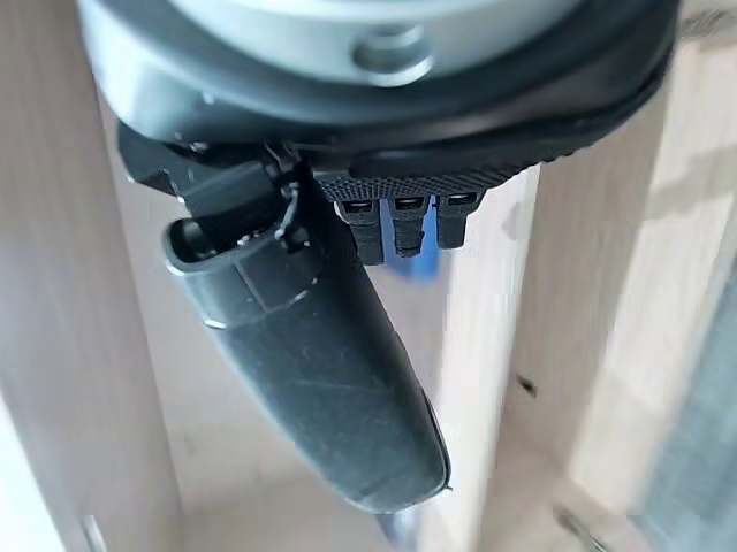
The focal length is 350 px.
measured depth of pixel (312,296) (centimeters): 6.0
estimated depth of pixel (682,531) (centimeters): 53.9
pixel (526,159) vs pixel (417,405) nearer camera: pixel (526,159)
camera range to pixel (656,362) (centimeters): 48.8
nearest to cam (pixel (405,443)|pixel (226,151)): pixel (226,151)
